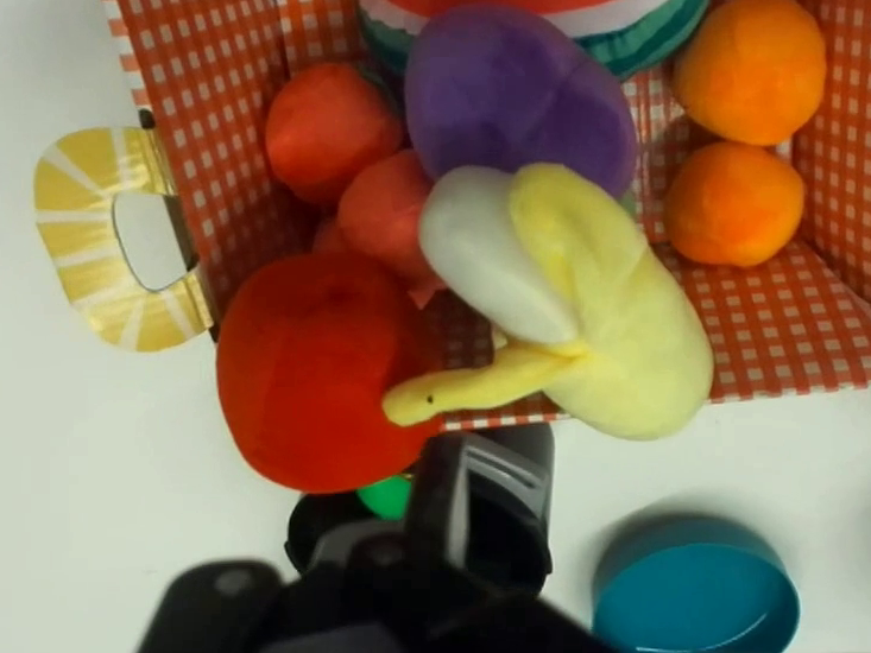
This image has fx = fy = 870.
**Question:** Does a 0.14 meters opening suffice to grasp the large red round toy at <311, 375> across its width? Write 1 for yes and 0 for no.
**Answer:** 1

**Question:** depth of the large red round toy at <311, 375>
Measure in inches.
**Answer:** about 10.4 inches

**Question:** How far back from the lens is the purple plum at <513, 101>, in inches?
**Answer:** about 10.3 inches

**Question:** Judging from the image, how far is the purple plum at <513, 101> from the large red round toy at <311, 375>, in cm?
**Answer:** about 10.3 centimeters

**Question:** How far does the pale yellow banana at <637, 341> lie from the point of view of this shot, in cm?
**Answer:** about 26.0 centimeters

